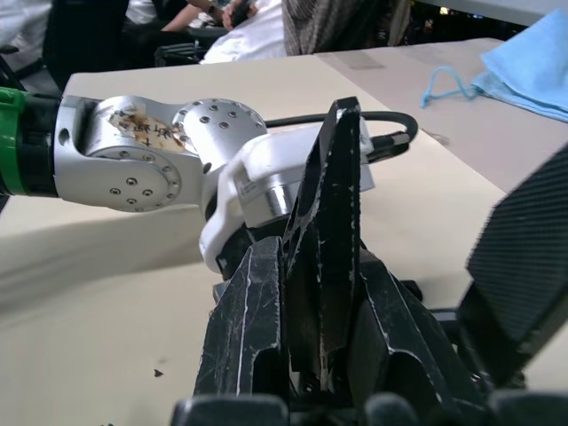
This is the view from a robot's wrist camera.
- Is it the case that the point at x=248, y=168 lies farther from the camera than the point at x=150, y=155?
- No.
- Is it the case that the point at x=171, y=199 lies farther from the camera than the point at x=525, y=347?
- Yes.
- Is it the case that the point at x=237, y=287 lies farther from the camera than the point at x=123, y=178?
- No.
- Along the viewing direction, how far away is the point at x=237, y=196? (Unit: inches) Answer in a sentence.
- The point at x=237, y=196 sits about 5.4in away.
